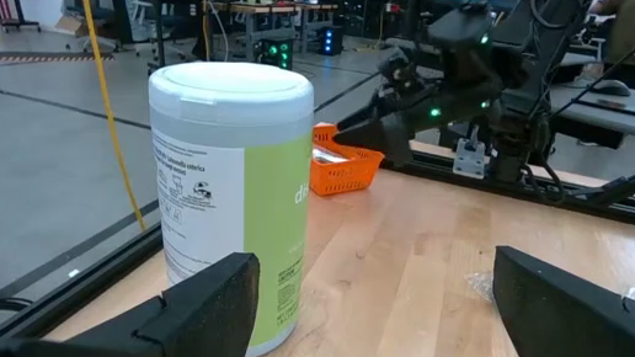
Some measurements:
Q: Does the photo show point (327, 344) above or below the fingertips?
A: below
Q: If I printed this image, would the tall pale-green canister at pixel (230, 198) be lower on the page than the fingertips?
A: no
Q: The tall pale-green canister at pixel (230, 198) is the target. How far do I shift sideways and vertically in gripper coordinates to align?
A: left by 3.0 inches, down by 1.3 inches
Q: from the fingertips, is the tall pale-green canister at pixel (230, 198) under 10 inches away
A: yes
